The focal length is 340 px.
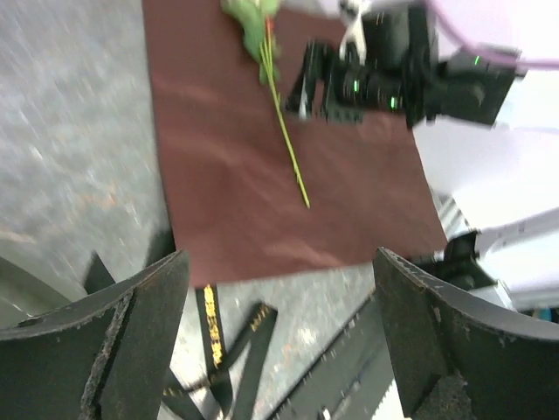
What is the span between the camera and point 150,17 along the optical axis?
48.0 centimetres

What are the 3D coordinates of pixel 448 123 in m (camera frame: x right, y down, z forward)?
(0.364, -0.195, 0.755)

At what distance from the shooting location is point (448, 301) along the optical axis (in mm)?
88

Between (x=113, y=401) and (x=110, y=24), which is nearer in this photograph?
(x=113, y=401)

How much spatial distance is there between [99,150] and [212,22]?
11.98 inches

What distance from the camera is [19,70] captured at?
0.358m

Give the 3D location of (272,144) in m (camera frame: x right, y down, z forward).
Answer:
(-0.018, -0.104, 0.533)

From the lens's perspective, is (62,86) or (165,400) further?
(62,86)

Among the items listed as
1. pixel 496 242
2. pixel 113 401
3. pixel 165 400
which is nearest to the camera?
pixel 113 401

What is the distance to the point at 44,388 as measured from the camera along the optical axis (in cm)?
6.2

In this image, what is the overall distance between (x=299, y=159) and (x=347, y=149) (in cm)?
12.9

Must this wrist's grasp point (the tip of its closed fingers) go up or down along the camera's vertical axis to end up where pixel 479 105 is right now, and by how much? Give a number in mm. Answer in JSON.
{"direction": "up", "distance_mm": 125}

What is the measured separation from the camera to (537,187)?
2.317ft

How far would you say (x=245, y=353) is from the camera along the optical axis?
1.308ft

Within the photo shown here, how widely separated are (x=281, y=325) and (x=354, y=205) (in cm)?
25.6

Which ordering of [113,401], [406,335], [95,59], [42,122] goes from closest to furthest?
1. [113,401]
2. [406,335]
3. [42,122]
4. [95,59]

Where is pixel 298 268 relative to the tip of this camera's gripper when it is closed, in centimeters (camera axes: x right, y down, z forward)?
(2.1, 6.1, 33.3)

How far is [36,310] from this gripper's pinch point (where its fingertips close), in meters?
0.256

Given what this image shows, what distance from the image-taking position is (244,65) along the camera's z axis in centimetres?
55.6

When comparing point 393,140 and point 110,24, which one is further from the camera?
point 393,140

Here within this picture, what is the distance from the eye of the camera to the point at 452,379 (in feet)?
0.256

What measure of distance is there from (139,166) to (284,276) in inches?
9.02

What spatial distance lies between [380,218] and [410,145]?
225 millimetres

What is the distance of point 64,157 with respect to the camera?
356mm

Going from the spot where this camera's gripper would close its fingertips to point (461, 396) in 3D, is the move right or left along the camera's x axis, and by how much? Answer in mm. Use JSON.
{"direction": "right", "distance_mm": 41}

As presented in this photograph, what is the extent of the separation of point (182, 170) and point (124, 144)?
0.071 m

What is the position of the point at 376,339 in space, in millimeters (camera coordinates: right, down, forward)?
(141, 195, 523)
